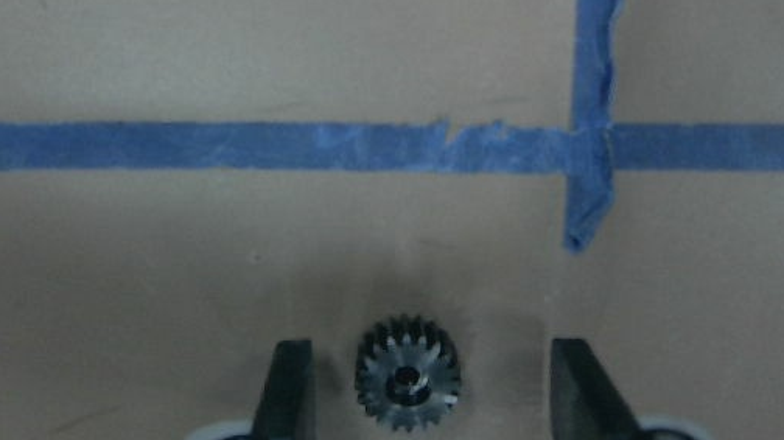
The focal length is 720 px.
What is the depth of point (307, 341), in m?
0.155
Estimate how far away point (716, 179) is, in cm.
15.2
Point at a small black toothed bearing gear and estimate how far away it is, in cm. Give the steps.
Pixel: (406, 356)
Endpoints: (407, 316), (407, 431)
Apparent size = 431 − 316 = 115 px
Actual size ≈ 2.3 cm
Depth = focal length × actual size ÷ apparent size = 720 × 2.3 ÷ 115 = 14.4 cm
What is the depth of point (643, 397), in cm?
15.9
